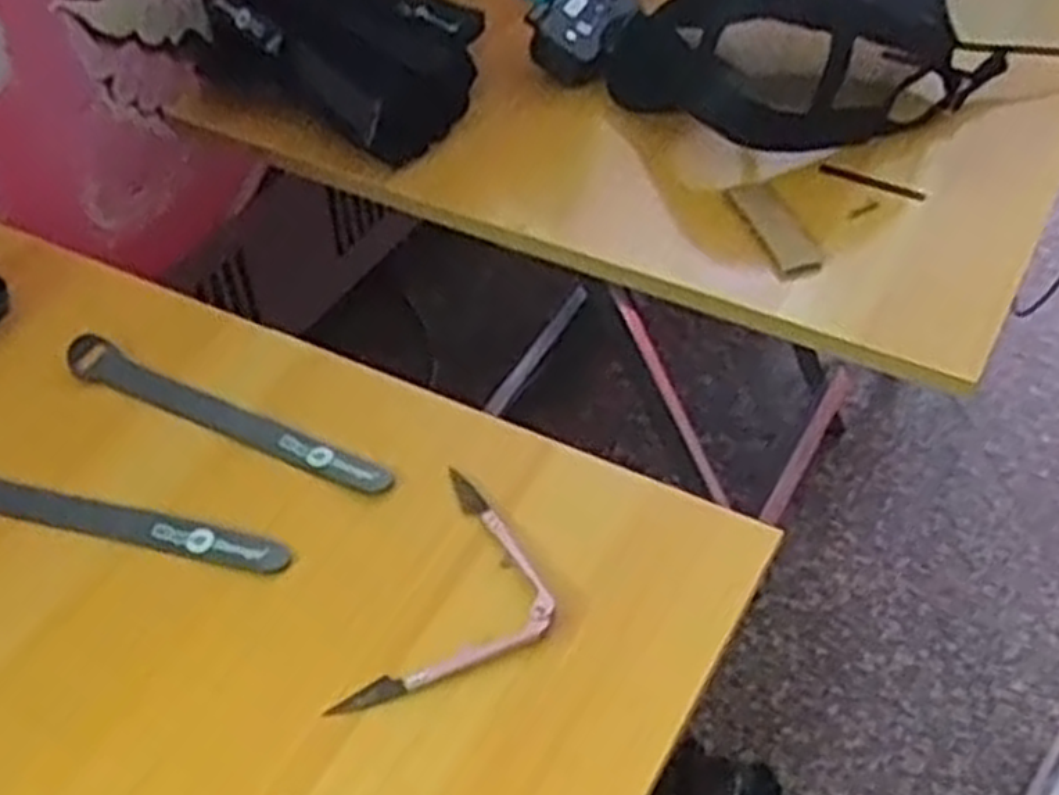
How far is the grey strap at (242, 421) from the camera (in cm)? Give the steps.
Edge pixels: (67, 348), (387, 494)
Physical size ~ 17.7 cm
Size in the image = sqrt((387 - 67)**2 + (494 - 348)**2) = 352 px
Focal length ~ 1100 px
Distance = focal length * physical size / size in the image = 1100 * 17.7 / 352 = 55.3 cm
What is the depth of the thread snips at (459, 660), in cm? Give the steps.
Edge pixels: (456, 469), (327, 717)
Physical size ~ 12.4 cm
Size in the image = sqrt((456 - 327)**2 + (717 - 469)**2) = 280 px
Distance = focal length * physical size / size in the image = 1100 * 12.4 / 280 = 48.7 cm
